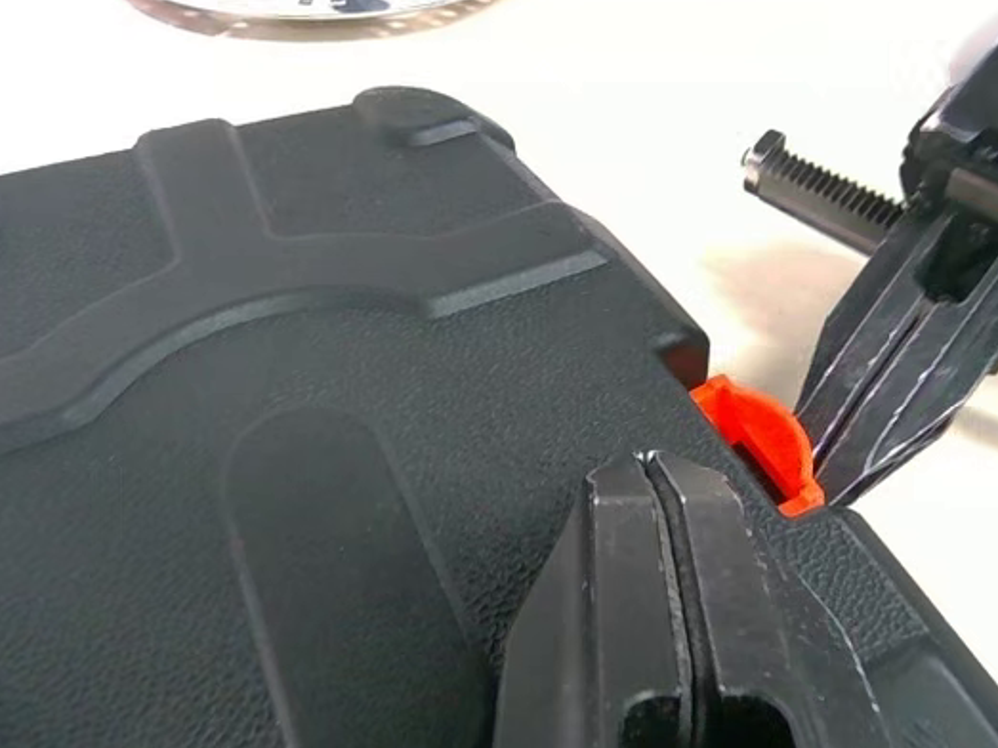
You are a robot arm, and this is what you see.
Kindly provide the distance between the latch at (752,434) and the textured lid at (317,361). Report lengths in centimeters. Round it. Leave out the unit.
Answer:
7
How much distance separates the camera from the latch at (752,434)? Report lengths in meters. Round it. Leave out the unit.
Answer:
0.12
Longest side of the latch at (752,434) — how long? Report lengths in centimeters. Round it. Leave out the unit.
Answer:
3
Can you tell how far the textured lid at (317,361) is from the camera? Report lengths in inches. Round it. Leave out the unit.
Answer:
5
